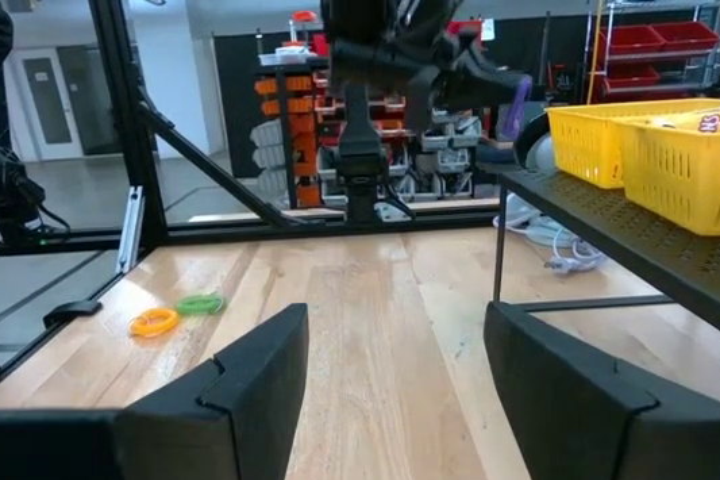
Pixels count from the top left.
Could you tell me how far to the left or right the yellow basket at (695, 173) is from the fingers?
Right: 0.171 m

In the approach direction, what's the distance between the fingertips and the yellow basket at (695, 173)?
0.132 m

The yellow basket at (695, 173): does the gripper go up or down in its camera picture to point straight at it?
Up

